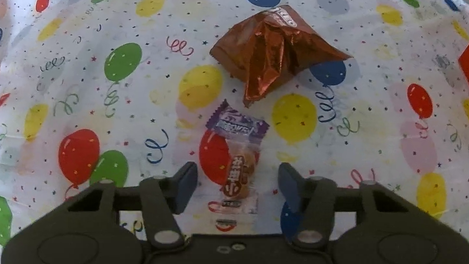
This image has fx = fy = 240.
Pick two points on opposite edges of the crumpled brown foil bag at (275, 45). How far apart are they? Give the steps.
True size: about 5.8 cm
Edges: (260, 12), (291, 78)
Apparent size = sqrt((291 - 260)^2 + (78 - 12)^2) = 73 px
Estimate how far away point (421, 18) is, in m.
0.27
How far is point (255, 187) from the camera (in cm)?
16.0
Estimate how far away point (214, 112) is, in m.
0.19
